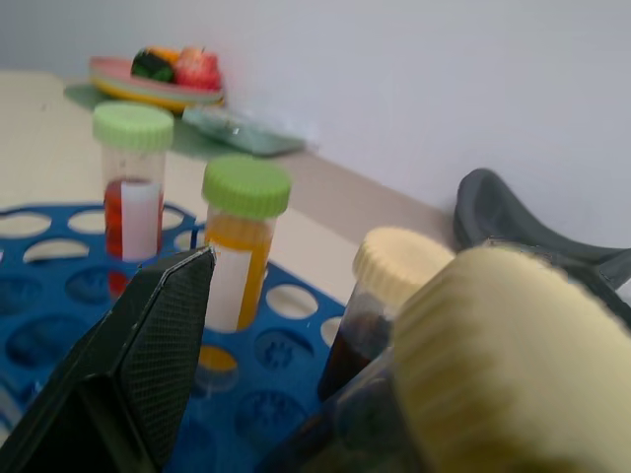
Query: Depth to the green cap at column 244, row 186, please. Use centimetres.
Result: 14.9
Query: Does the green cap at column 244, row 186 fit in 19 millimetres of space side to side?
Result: no
